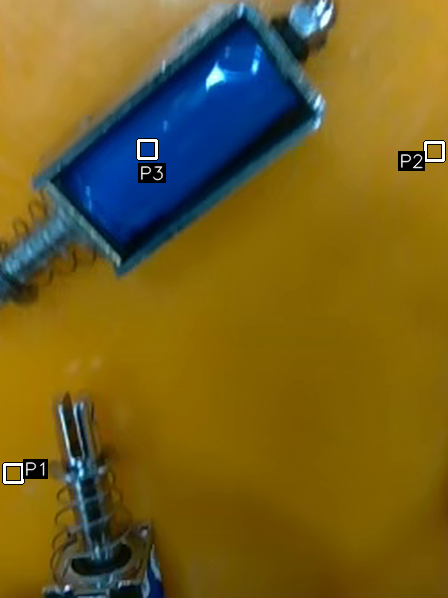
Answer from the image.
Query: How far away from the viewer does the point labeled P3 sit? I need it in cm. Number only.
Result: 7.7
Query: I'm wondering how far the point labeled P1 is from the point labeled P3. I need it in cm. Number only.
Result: 5.3
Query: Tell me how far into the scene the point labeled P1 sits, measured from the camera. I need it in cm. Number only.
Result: 10.1
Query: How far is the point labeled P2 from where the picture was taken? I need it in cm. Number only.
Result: 9.2
